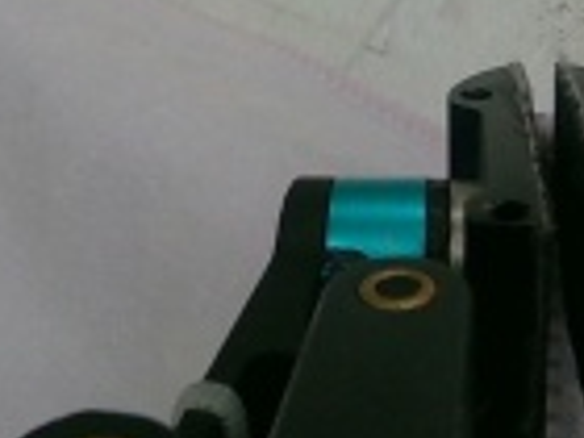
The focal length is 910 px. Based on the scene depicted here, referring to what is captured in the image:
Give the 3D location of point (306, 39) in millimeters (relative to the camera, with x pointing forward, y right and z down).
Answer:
(172, 3, -34)

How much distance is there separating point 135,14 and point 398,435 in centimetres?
14.4

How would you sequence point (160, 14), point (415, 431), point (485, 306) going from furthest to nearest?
point (160, 14)
point (485, 306)
point (415, 431)

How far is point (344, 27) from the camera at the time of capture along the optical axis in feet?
0.563

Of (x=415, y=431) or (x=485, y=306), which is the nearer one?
(x=415, y=431)

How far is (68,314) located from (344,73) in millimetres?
62

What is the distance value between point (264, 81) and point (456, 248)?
92 mm

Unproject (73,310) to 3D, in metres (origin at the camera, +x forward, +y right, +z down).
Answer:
(0.155, -0.034, 0.014)

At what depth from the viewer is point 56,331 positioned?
154 millimetres

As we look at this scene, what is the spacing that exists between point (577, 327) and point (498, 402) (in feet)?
0.040

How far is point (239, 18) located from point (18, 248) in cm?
5.8

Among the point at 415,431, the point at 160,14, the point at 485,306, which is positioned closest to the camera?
the point at 415,431

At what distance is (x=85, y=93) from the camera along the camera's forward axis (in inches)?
6.92

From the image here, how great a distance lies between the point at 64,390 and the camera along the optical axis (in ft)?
0.439

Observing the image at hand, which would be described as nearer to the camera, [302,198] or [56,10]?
[302,198]

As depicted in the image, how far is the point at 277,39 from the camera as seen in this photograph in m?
0.174

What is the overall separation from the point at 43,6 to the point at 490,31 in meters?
0.091

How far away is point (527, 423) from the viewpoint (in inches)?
3.28

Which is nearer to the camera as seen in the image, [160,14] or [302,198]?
[302,198]

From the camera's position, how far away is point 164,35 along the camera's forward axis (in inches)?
7.11

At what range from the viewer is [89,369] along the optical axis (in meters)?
0.136

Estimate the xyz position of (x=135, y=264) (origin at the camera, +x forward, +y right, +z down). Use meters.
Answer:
(0.156, -0.024, 0.007)

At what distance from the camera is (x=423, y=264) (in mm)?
75
